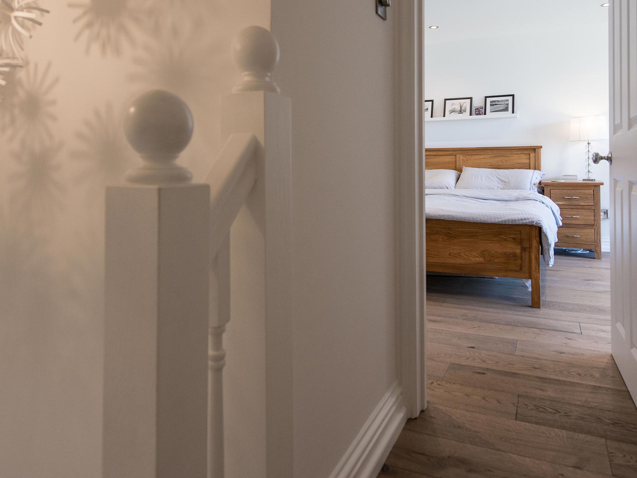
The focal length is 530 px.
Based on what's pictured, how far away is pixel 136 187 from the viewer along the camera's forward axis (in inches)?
23.0

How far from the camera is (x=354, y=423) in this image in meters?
1.36

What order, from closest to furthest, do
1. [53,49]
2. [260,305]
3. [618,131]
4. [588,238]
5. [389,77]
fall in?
1. [260,305]
2. [53,49]
3. [389,77]
4. [618,131]
5. [588,238]

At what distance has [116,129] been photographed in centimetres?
109

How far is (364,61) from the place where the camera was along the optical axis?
4.53 feet

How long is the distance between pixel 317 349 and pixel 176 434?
1.81ft

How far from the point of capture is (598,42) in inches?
201

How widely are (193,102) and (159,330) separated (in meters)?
0.55

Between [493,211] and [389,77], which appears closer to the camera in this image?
[389,77]

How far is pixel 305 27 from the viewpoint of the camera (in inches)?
40.8

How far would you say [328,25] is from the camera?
3.74 feet

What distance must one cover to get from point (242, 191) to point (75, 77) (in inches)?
22.5

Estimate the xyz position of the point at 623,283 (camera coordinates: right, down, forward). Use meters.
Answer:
(1.14, 0.16, 1.93)

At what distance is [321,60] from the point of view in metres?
1.12

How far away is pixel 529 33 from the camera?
17.6ft

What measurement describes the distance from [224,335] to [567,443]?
3.88ft

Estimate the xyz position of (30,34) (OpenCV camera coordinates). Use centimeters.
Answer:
(-60, -43, 113)

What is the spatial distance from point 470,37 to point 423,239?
14.9ft

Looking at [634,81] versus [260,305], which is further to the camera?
[634,81]

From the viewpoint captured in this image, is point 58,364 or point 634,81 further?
point 634,81

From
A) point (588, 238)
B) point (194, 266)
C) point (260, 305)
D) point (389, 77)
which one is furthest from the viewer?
point (588, 238)

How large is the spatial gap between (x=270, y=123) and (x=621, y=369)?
186cm

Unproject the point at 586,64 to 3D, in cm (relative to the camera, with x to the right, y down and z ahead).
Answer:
(266, -173, 516)
